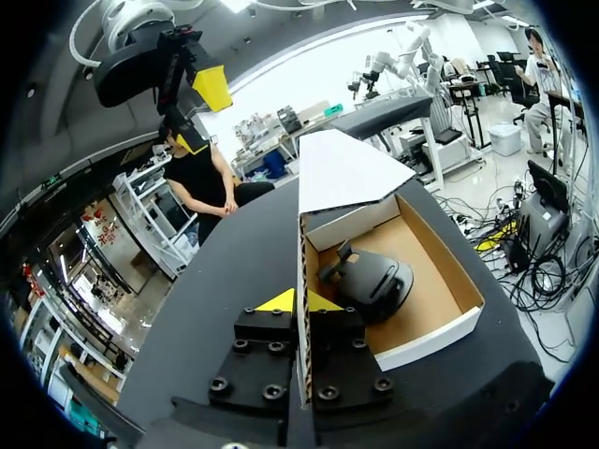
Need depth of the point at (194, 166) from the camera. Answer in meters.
1.22m
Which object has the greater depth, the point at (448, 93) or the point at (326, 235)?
The point at (448, 93)
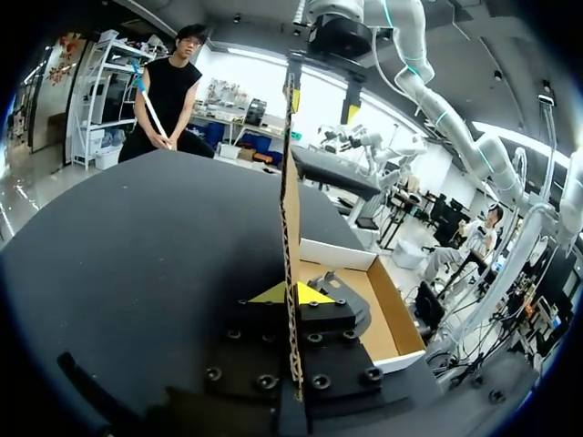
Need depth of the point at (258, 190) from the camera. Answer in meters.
0.51m
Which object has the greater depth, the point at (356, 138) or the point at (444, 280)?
The point at (444, 280)
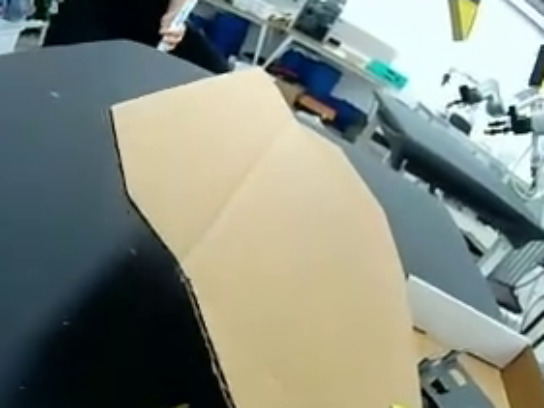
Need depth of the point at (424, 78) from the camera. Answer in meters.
4.46m
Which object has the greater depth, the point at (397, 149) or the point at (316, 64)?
The point at (316, 64)
